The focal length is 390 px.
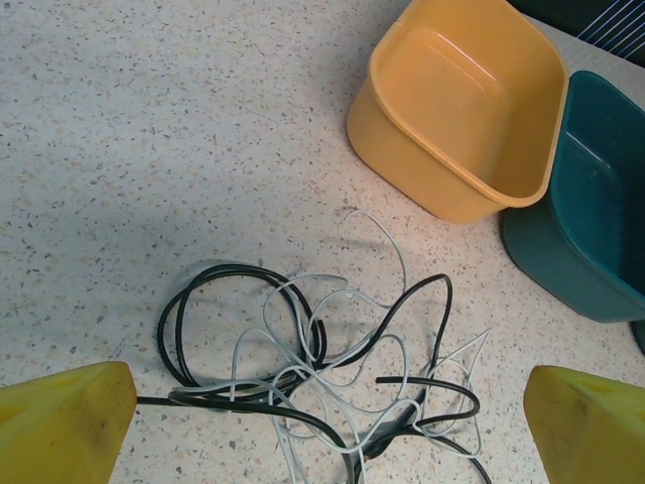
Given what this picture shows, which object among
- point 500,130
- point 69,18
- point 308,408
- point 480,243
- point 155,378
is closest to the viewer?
point 155,378

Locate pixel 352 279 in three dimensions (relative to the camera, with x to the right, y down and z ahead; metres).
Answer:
(0.021, 0.027, 0.274)

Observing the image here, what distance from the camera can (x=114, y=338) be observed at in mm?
205

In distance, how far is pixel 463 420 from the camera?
0.872 feet

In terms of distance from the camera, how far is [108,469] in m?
0.085

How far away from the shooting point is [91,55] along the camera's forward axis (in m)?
0.261

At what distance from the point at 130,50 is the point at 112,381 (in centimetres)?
26.5

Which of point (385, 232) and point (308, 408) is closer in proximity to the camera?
point (308, 408)

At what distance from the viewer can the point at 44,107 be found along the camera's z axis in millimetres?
236

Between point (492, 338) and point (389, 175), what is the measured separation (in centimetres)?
14.9

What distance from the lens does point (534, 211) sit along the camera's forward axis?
305mm

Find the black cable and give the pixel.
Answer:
(249, 269)

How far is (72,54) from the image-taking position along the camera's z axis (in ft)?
0.837

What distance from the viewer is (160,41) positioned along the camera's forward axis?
0.940 feet

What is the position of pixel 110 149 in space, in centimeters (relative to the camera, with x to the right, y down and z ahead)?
(-13.2, -5.7, 24.2)

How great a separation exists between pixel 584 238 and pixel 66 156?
449 millimetres

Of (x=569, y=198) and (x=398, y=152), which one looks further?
(x=569, y=198)

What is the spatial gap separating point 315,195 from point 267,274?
75 millimetres

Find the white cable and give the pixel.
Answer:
(349,292)
